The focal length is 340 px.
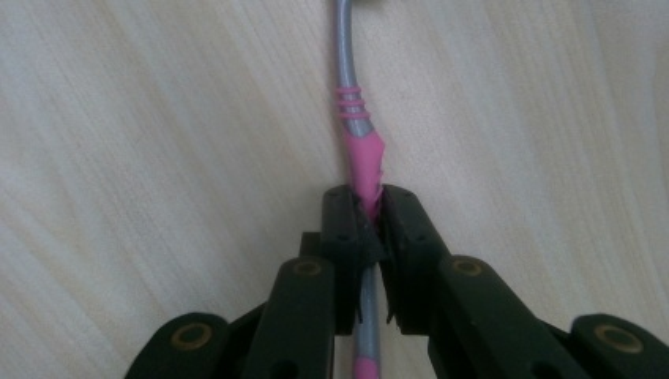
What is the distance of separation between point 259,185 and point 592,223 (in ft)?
0.388

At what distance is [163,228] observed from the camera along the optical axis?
111 mm

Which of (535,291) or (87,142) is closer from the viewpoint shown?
(87,142)

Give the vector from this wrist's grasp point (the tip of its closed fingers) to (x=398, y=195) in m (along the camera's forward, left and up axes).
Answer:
(-0.023, -0.008, 0.005)

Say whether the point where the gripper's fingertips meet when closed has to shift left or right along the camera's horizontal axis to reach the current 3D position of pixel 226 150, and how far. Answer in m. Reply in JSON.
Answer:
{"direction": "left", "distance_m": 0.043}

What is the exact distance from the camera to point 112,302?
0.115 meters

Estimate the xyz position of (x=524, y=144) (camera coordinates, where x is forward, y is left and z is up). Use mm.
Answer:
(115, -64, 15)

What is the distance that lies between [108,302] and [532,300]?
0.493 feet

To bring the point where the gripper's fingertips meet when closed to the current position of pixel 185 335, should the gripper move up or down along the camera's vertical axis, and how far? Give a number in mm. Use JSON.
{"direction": "down", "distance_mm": 17}

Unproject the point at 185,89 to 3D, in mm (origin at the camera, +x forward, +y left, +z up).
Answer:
(104, 45, 30)

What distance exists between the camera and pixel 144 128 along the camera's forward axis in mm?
105

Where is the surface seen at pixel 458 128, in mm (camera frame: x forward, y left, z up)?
(112, -41, 20)

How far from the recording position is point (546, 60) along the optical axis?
11.0 cm

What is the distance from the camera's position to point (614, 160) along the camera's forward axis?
4.66 inches

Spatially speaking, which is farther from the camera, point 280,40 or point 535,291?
point 535,291

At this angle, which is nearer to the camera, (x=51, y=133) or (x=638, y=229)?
(x=51, y=133)

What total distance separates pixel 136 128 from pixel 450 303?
0.330 ft

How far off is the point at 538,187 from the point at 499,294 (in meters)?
0.074

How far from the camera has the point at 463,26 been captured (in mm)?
106

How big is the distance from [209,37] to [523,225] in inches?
4.74

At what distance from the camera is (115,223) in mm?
110

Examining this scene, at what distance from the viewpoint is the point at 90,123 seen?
0.104 metres

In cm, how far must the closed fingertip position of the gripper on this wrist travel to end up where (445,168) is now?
3.2

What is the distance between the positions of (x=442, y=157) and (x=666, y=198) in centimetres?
8.5

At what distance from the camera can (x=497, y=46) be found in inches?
4.27
